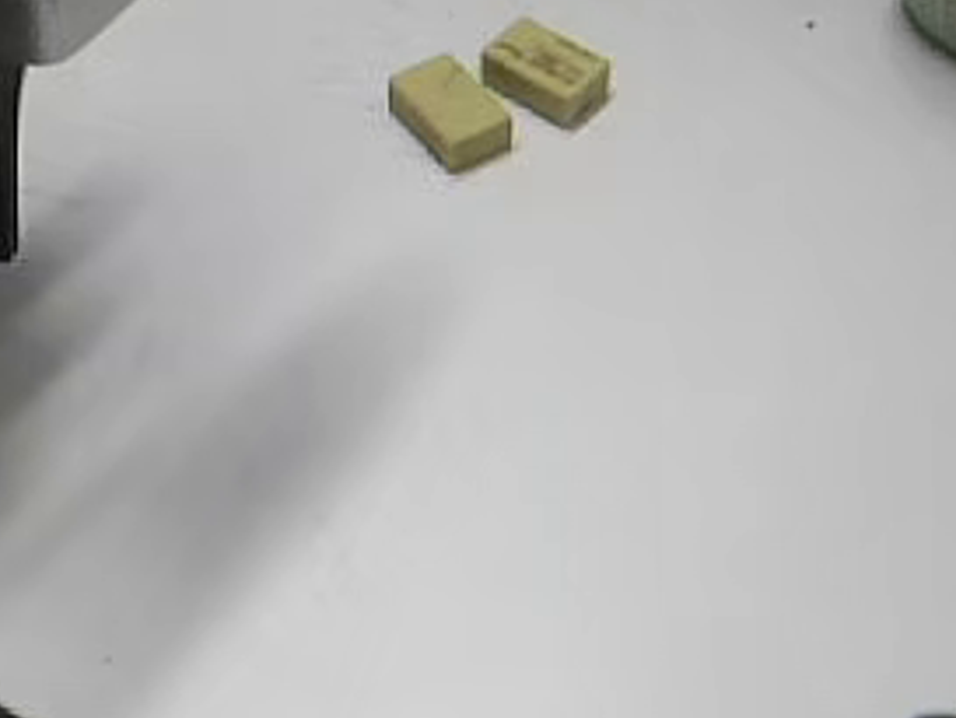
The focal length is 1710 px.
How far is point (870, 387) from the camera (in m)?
0.434
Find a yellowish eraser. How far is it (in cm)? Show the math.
Pixel: (449, 113)
Endpoints: (411, 71), (495, 155)
Apparent size = √((495 - 411)² + (155 - 71)²) = 119 px
True size ≈ 3.4 cm
Depth = focal length × true size / apparent size = 1710 × 3.4 / 119 = 48.9 cm
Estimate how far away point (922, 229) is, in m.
0.467
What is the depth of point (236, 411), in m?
0.423
